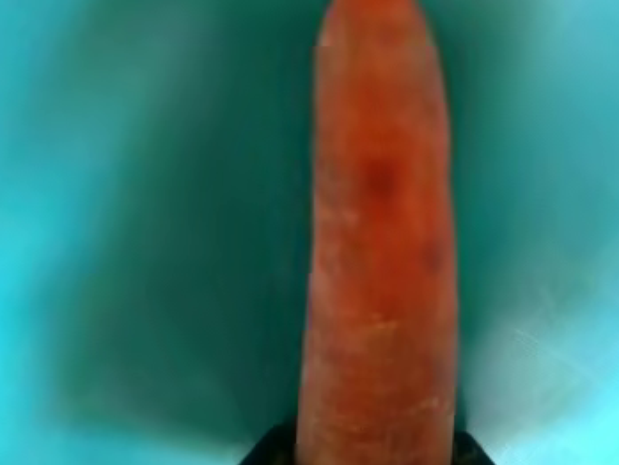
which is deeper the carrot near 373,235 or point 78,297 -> point 78,297
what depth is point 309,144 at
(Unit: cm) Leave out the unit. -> 7.9
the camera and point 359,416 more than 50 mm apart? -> yes
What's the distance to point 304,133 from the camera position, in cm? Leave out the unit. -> 7.9
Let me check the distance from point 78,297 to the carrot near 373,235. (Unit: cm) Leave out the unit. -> 4.9
